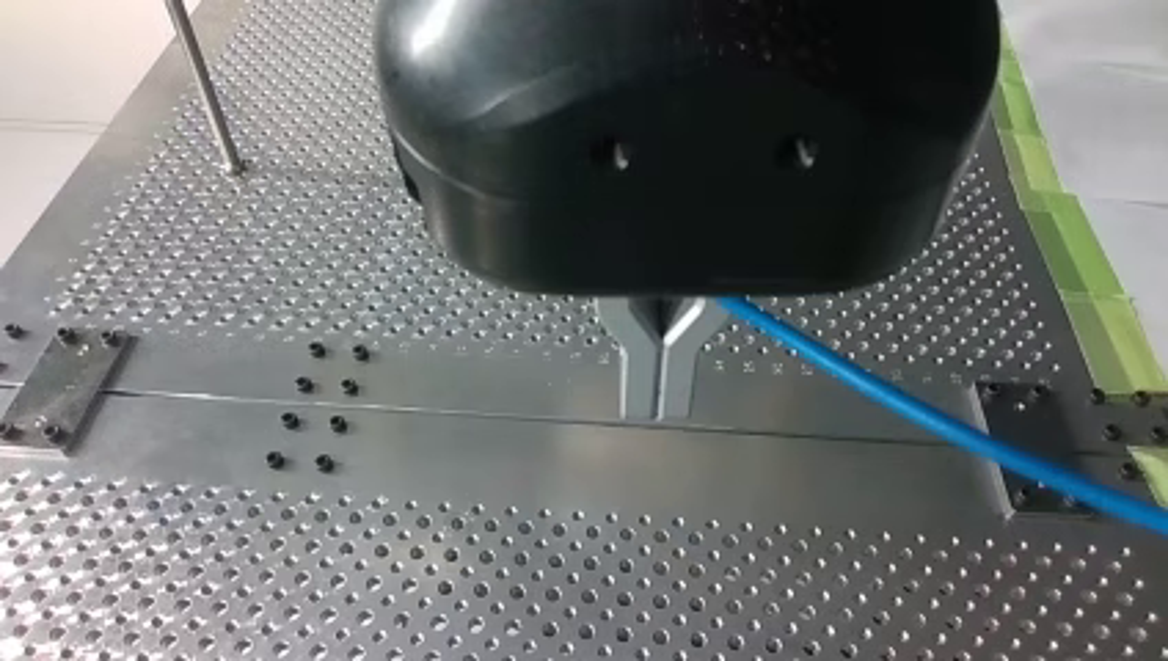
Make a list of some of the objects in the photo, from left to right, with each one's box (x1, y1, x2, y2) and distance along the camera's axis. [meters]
metal bracket plate: [0, 328, 132, 454], 0.533 m
metal rod: [165, 0, 242, 176], 0.691 m

